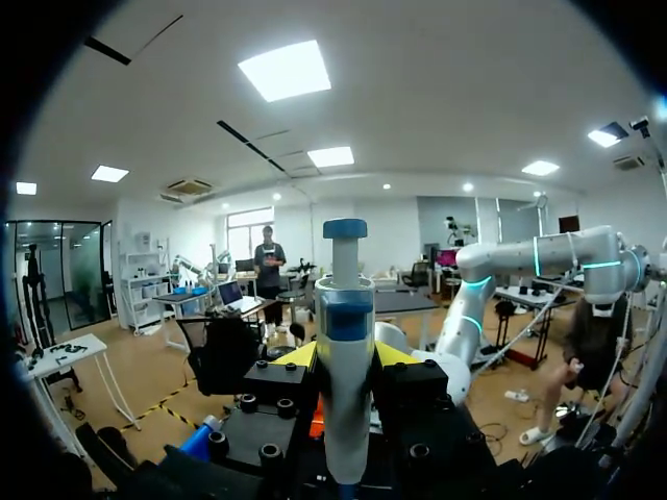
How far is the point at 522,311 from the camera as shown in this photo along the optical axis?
3.12 meters

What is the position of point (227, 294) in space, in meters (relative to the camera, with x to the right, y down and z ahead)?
(-1.180, 0.345, 2.017)

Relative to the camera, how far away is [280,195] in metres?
4.52

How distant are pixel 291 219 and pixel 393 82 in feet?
14.42

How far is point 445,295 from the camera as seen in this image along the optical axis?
179.29 inches

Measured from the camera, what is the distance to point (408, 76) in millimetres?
1288

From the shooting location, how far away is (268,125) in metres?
1.96

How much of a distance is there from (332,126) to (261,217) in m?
4.00

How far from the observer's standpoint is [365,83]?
4.689 ft

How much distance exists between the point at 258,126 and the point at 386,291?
93.30 inches

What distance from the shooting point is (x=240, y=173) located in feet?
10.47

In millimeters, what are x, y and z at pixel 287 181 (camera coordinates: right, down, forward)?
(-1040, -1448, 3800)

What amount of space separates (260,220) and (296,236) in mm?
1181

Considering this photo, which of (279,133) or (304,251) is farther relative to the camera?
(304,251)

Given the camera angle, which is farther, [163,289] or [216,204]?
[216,204]

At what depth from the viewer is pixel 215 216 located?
550.4cm

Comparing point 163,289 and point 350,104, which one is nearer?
point 350,104
